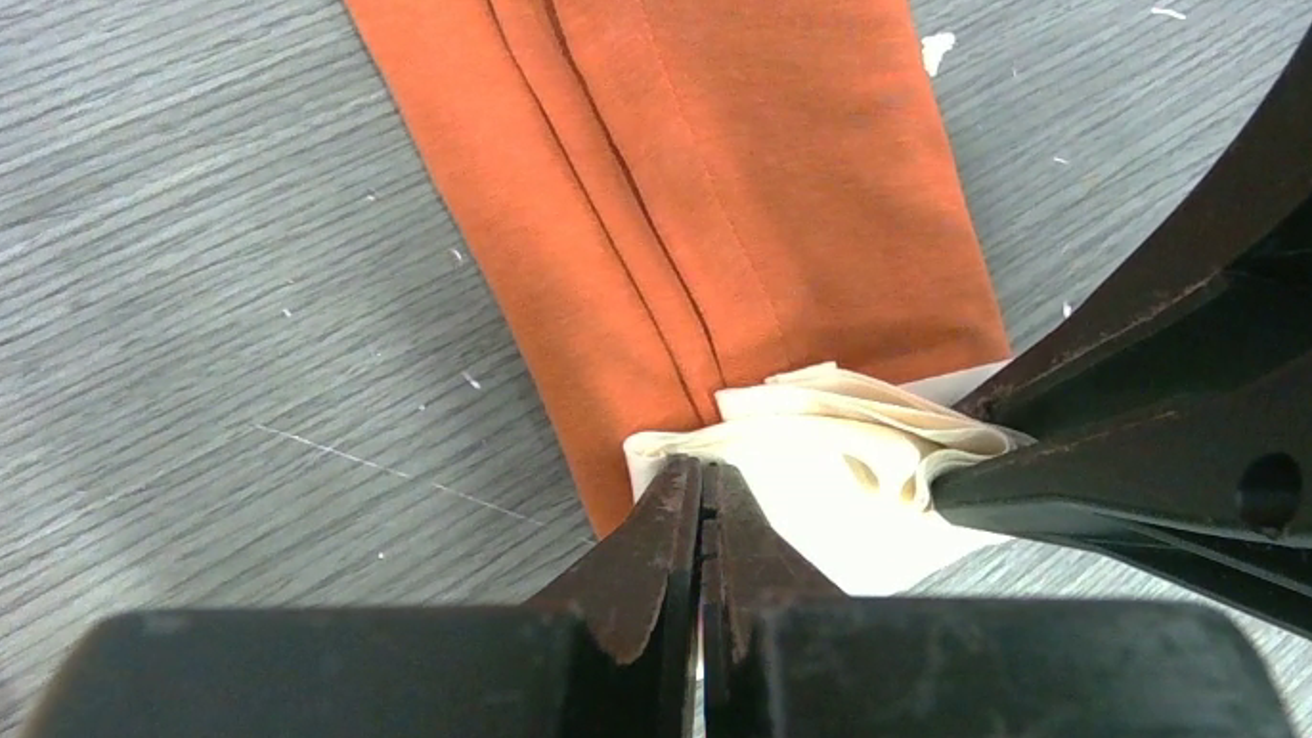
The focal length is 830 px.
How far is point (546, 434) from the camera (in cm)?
14.8
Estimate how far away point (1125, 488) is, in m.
0.105
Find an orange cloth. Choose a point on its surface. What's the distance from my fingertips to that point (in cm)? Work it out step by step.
Where the fingertips would meet: at (697, 483), depth ~ 14.9 cm
Orange cloth: at (658, 83), depth ~ 14.5 cm
Ahead = object depth - fingertip depth = 14.5 - 14.9 = -0.4 cm
Right of the fingertips ~ -0.7 cm
Down from the fingertips ~ -7.1 cm
Total distance = sqrt(ahead**2 + right**2 + down**2) = sqrt((-0.4)**2 + (-0.7)**2 + (-7.1)**2) = 7.1 cm
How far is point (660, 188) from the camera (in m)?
0.146
